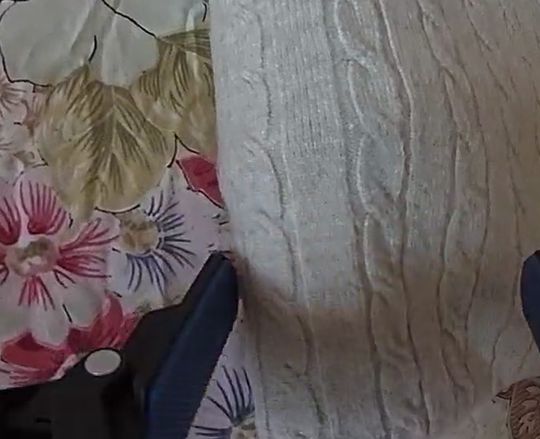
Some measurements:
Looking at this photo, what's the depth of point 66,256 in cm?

12.2 centimeters

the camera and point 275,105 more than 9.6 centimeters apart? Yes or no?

yes

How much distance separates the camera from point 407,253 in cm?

13.1 centimeters

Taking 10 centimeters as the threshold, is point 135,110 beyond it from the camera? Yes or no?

yes

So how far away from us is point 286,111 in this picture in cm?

12.7 centimeters

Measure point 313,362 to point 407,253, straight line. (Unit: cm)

3.9 centimeters

